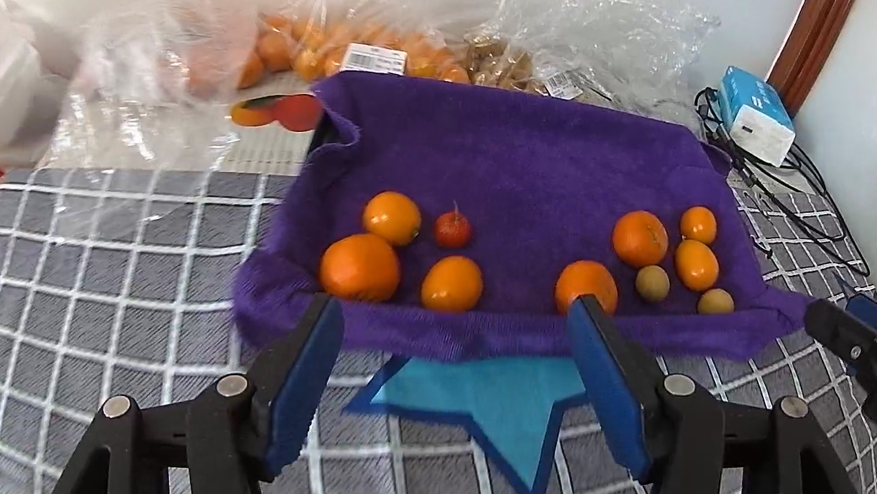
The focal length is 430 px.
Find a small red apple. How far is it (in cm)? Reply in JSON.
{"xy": [452, 228], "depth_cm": 25.8}
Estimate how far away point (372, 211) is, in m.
0.245
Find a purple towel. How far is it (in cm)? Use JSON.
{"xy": [544, 175], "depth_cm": 33.1}
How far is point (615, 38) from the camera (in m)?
0.410
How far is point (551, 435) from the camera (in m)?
0.197
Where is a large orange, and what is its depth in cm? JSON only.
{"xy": [360, 268], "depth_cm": 20.5}
